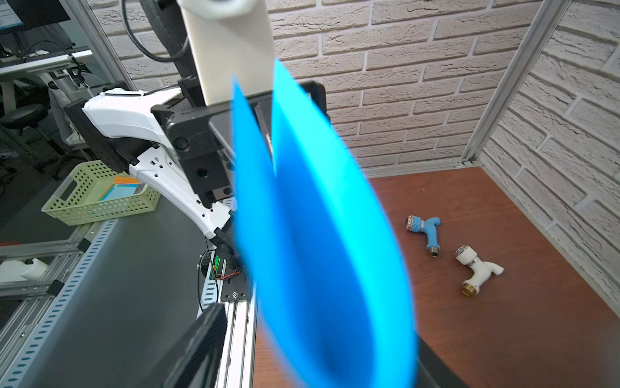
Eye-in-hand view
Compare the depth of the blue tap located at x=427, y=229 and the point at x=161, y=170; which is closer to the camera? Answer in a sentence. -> Out of the blue tap located at x=427, y=229 and the point at x=161, y=170, closest to the camera is the point at x=161, y=170.
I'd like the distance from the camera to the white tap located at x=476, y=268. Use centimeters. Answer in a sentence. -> The distance from the camera to the white tap located at x=476, y=268 comes out to 47.2 centimetres.
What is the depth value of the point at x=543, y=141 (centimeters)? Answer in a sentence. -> From the viewpoint of this photo, the point at x=543, y=141 is 54.1 centimetres away.
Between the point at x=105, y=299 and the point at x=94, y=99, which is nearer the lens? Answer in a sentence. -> Comparing the point at x=94, y=99 with the point at x=105, y=299, the nearer to the camera is the point at x=94, y=99.
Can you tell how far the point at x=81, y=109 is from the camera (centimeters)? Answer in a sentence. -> The distance from the camera to the point at x=81, y=109 is 29.0 centimetres.
